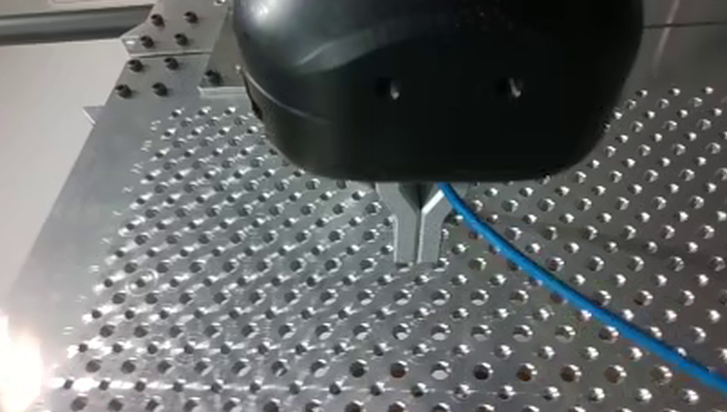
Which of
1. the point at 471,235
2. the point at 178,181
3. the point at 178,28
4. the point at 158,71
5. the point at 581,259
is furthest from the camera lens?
the point at 178,28

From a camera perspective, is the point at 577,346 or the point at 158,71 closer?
the point at 577,346

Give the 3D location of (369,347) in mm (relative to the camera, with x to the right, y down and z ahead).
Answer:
(3, 72, 276)

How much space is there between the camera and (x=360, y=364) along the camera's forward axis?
27.3 cm

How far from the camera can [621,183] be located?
1.038 ft

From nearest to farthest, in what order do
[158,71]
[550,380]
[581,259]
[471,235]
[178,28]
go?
1. [550,380]
2. [581,259]
3. [471,235]
4. [158,71]
5. [178,28]

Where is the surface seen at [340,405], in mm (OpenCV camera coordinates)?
(-11, 95, 260)

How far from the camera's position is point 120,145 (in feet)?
1.29

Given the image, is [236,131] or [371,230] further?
[236,131]

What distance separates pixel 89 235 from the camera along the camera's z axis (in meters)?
0.35

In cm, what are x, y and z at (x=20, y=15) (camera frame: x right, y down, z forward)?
(-34.8, -19.3, 57.2)

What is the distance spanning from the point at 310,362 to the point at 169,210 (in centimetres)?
14.3

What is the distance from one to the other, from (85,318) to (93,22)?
365 mm

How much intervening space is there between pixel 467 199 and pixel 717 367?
15.0cm

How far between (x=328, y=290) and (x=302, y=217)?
5.4 cm

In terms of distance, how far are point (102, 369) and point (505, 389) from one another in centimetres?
20.6

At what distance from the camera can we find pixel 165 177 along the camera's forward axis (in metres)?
0.37

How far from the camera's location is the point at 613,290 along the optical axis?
0.28 m

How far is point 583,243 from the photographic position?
296 mm

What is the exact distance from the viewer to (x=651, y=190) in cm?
31.1

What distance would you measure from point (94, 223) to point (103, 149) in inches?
2.62

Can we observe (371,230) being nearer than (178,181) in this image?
Yes

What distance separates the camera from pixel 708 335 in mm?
257
